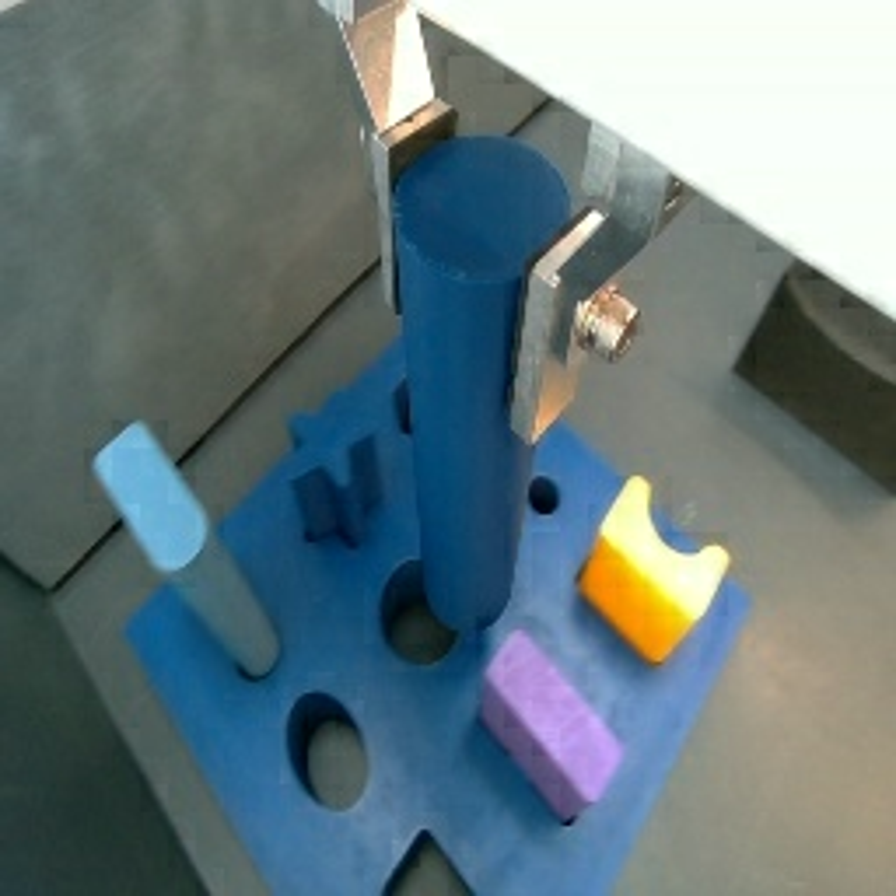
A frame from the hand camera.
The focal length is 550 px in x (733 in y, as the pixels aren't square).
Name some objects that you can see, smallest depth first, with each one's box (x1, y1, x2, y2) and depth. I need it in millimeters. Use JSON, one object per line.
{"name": "purple block", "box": [480, 630, 623, 822], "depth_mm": 210}
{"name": "yellow curved block", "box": [578, 476, 728, 662], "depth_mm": 235}
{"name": "blue board with holes", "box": [130, 346, 749, 896], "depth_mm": 249}
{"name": "blue cross-shaped block", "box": [287, 350, 406, 546], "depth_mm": 254}
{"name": "black block", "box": [735, 262, 896, 490], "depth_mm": 349}

